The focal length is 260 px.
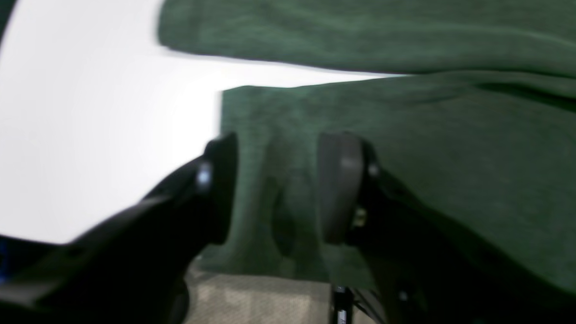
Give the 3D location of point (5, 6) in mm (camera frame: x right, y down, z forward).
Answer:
(-192, -105, 174)

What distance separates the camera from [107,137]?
6.23 inches

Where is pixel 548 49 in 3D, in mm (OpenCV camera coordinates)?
(146, -63, 145)

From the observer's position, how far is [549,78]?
0.472 feet

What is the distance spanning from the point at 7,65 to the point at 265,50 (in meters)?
0.171

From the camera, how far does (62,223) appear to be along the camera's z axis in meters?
0.151

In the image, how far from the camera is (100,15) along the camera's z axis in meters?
0.170

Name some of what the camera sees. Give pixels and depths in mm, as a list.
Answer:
- sleeve (456, 161): 145 mm

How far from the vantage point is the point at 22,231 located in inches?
5.96

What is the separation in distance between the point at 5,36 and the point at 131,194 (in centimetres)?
14.3

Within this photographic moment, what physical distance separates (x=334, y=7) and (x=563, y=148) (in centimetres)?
15.1

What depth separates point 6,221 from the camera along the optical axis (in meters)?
0.153

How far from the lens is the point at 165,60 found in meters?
0.163

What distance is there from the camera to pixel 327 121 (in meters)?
0.152

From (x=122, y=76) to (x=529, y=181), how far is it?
0.799 feet
